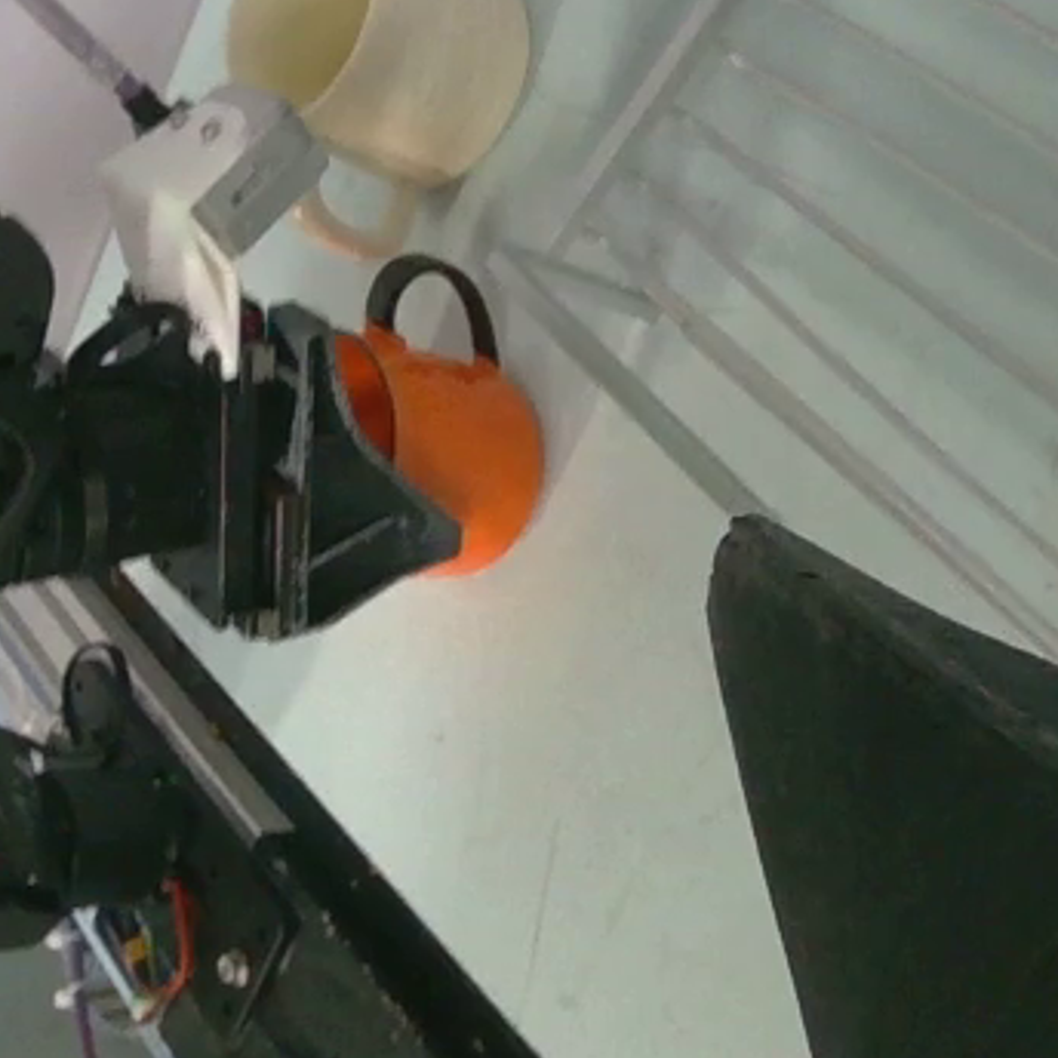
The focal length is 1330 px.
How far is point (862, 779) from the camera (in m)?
0.106
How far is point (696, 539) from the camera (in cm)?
45.1
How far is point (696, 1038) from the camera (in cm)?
42.5
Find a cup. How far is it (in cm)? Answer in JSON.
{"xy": [379, 16], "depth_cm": 48.5}
